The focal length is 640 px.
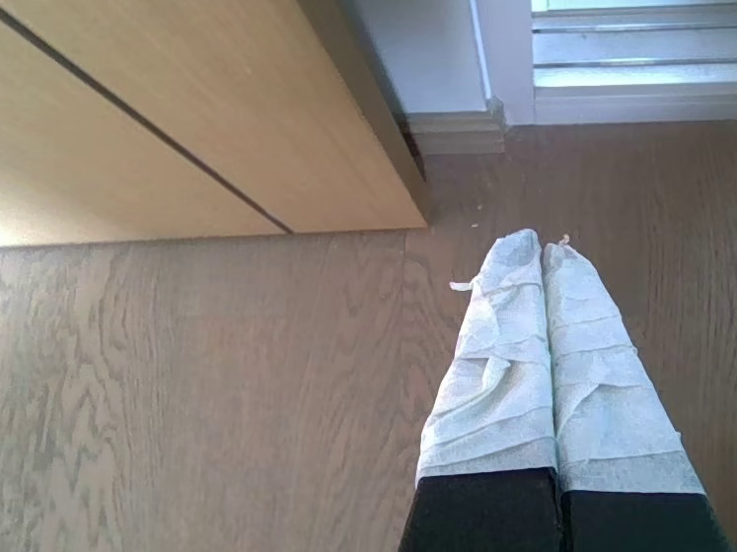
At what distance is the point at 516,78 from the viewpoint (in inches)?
24.60

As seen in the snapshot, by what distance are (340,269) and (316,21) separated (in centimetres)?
38.9

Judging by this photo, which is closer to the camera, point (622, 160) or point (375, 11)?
point (375, 11)

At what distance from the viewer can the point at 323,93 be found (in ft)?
1.430

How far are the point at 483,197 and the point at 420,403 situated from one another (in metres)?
0.239

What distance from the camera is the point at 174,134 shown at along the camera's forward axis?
508 millimetres

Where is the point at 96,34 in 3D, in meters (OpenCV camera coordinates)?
(-0.149, -0.135, 0.386)

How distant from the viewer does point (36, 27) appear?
38.4 centimetres

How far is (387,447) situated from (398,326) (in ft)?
0.421

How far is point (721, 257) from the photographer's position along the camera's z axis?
63.5 centimetres

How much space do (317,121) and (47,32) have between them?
16.8cm

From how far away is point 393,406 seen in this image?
0.685 meters

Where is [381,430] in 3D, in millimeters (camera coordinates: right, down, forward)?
(16, 164, 682)

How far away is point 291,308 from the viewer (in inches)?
29.08

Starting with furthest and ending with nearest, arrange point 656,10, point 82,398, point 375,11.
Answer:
1. point 82,398
2. point 656,10
3. point 375,11

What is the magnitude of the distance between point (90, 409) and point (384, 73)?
49.3 cm

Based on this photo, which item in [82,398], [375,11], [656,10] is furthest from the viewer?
[82,398]

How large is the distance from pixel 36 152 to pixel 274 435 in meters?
0.349

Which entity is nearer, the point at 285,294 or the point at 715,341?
the point at 715,341

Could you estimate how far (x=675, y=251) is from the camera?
2.127ft

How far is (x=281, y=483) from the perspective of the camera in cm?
69.5

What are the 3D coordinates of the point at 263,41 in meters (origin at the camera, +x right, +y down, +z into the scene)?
(-0.058, -0.134, 0.382)

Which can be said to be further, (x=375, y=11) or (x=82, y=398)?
(x=82, y=398)
